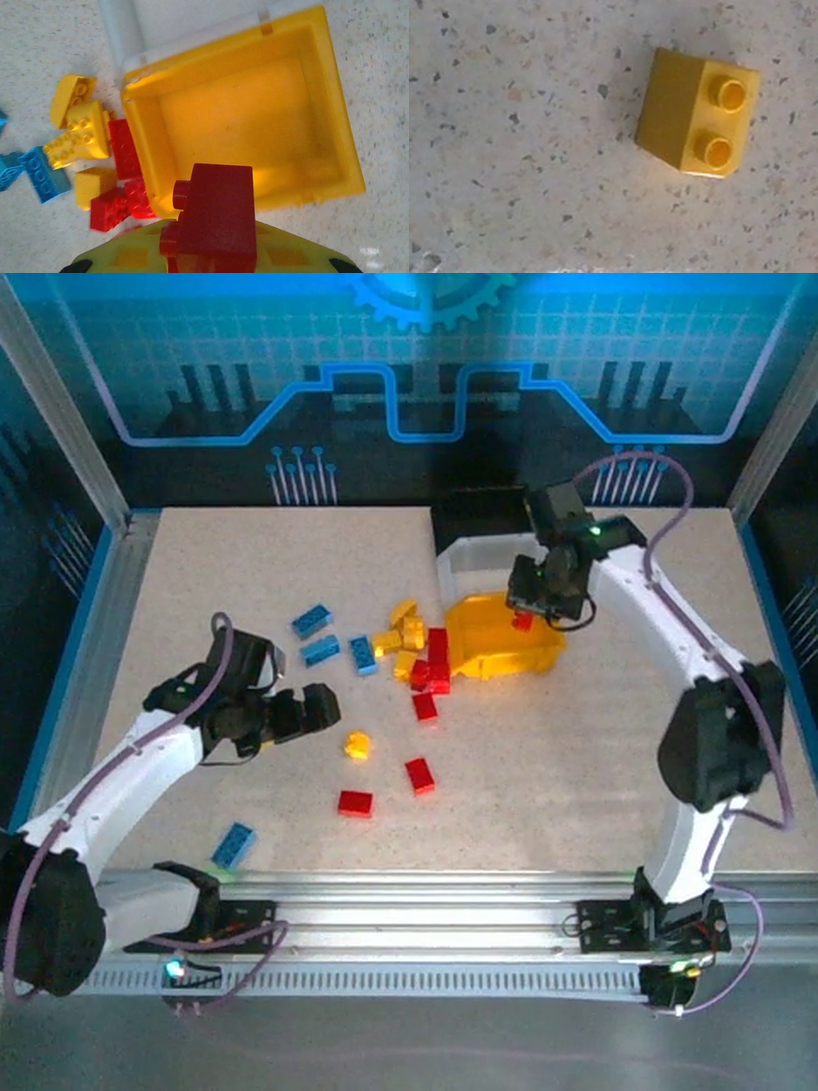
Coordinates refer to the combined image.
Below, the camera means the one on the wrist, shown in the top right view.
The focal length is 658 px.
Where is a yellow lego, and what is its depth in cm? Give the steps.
Pixel: (697, 113)
Edges: (683, 172), (709, 57)
Span in the image = √((709 − 683)² + (172 − 57)²) = 118 px
Actual span ≈ 3.2 cm
Depth = focal length × actual span ÷ span in the image = 658 × 3.2 ÷ 118 = 17.8 cm
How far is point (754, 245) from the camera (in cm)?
23.0
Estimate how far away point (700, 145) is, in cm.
17.8
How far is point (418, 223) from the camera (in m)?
0.179
